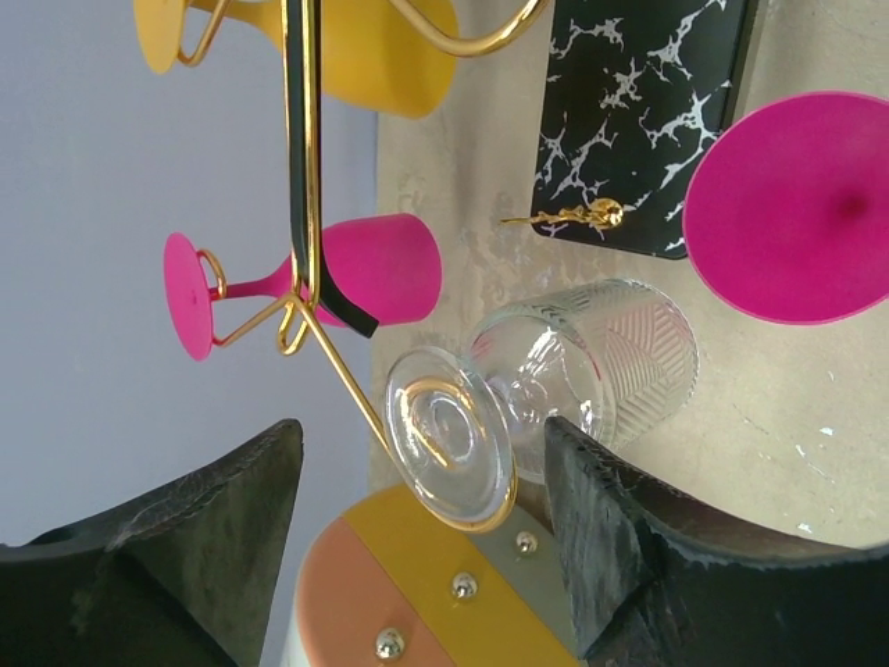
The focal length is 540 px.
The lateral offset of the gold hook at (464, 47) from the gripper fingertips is 0.012 m to the right.
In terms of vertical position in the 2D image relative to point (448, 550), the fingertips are further up.
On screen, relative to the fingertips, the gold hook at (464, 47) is higher.
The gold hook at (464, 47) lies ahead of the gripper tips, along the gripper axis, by 0.069 m.
